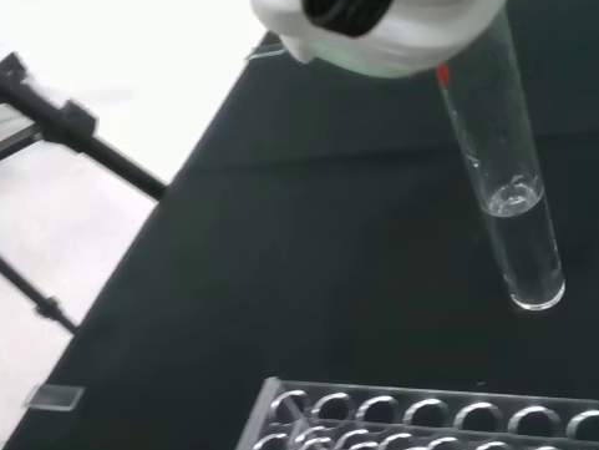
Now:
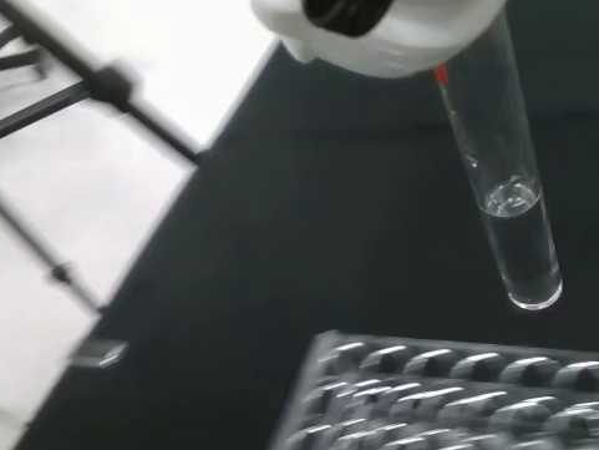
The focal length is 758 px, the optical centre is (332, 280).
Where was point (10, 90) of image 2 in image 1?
[3, 123]
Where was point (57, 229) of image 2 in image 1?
[51, 261]
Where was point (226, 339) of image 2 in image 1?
[180, 384]
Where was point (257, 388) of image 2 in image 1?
[209, 436]
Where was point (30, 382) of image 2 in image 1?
hidden
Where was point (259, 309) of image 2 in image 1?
[215, 352]
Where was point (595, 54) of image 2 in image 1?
[557, 80]
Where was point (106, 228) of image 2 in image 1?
[98, 259]
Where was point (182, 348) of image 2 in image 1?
[136, 394]
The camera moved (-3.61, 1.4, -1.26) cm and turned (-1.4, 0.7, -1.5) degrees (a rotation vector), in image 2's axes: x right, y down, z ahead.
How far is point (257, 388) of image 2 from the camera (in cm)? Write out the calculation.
Same point in image 1: (209, 436)
Lens distortion: small
Without the rotation = (209, 436) rotated by (1.4, -0.7, 1.5) degrees = (196, 414)
Disparity in x = 196 - 257 = -61 px
Pixels from centre = 196 - 332 = -136 px
Depth = (focal length · move right - pixels from centre · move ahead) / disparity = (758 · (-3.61) - (-136) · (-1.26)) / (-61) = (-2736.38 - 171.36) / (-61) = -2907.74 / (-61) = 47.7 cm
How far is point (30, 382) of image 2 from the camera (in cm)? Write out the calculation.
Same point in image 1: hidden, so can't triangulate
Depth ≈ 158.1 cm
